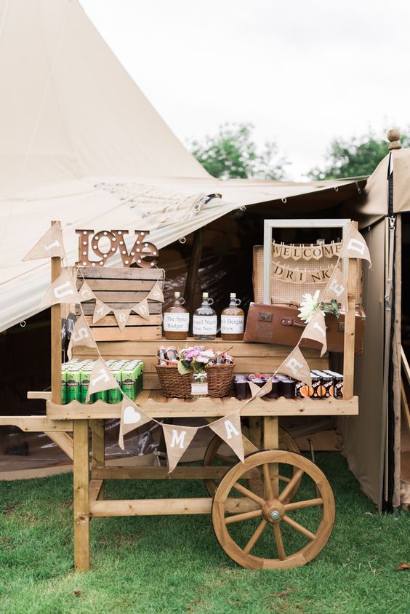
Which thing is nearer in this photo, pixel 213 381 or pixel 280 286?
pixel 213 381

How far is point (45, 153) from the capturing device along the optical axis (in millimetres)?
5219

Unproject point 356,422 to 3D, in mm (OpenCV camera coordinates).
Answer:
(1122, 853, 4051)

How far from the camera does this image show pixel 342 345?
2.81 meters

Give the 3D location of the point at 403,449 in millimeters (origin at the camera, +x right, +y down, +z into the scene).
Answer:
(1603, 1146, 4414)

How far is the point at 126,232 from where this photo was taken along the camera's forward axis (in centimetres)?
301

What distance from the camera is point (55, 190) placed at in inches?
192

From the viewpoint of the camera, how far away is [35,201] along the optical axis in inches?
180

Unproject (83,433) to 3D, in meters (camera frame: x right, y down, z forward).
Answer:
(-0.57, 0.60, 2.59)

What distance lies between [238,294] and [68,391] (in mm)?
2820

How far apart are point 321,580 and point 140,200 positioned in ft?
9.40

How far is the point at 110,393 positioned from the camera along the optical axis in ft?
8.34

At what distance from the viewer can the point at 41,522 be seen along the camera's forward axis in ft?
10.7

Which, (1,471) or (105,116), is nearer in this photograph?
(1,471)

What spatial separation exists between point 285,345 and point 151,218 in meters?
1.47

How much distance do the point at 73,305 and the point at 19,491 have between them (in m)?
1.57

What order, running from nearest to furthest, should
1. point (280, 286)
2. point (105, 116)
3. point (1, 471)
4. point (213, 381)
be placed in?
point (213, 381)
point (280, 286)
point (1, 471)
point (105, 116)

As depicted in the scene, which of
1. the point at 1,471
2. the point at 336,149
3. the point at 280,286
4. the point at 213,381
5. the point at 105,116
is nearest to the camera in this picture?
the point at 213,381

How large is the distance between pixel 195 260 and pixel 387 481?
1982 millimetres

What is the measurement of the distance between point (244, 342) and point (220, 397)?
372mm

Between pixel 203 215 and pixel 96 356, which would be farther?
pixel 203 215

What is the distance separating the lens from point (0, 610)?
7.59ft

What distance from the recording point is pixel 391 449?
3264 millimetres
